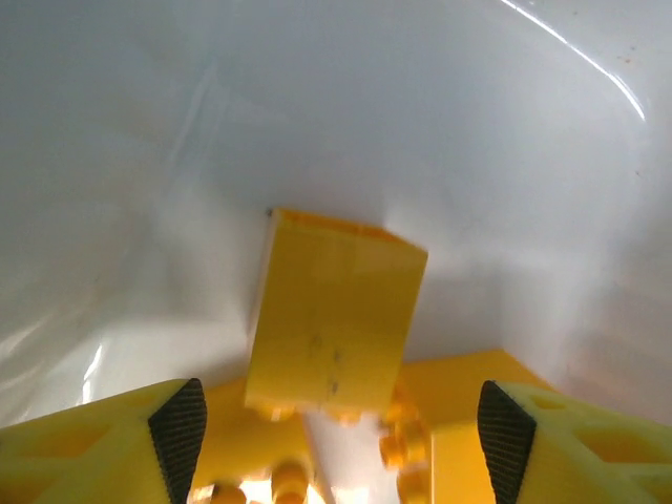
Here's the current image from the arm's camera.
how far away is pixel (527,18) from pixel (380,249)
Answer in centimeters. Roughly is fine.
The actual distance between pixel (380,249) and pixel (527,18) is close to 8 centimeters.
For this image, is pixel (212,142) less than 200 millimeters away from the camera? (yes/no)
Yes
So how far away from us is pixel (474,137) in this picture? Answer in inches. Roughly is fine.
Pixel (474,137) sits 5 inches from the camera.
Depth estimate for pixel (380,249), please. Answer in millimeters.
The camera sees pixel (380,249) at a depth of 83 millimeters.
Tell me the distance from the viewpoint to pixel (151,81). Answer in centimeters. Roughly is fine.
Relative to the camera, pixel (151,81) sits at a depth of 10 centimeters.
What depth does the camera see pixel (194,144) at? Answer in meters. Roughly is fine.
In camera coordinates, pixel (194,144) has a depth of 0.10 meters.
